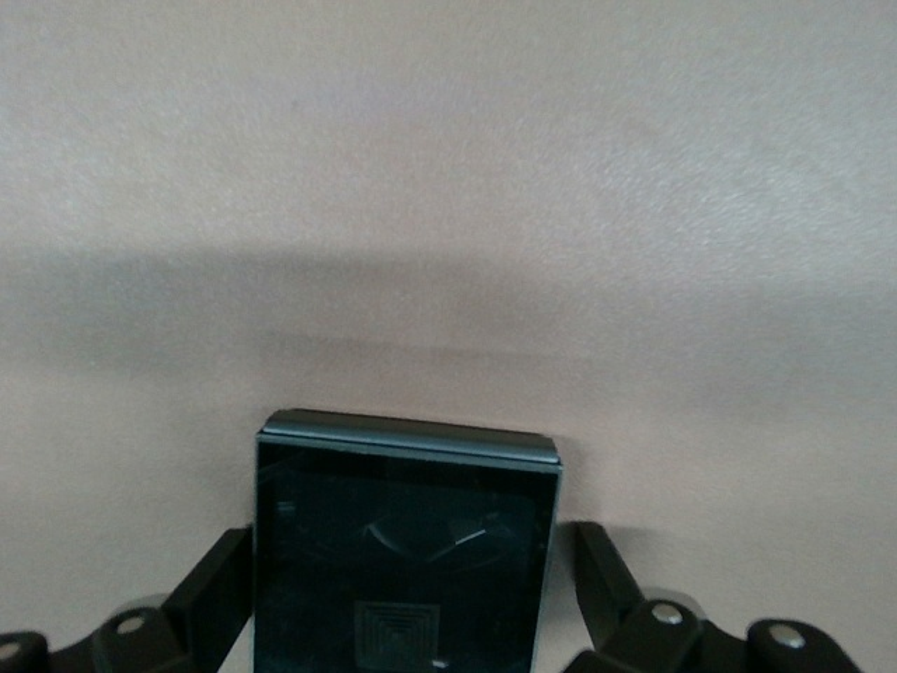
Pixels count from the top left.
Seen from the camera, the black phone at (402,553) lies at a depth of 0.130 meters.
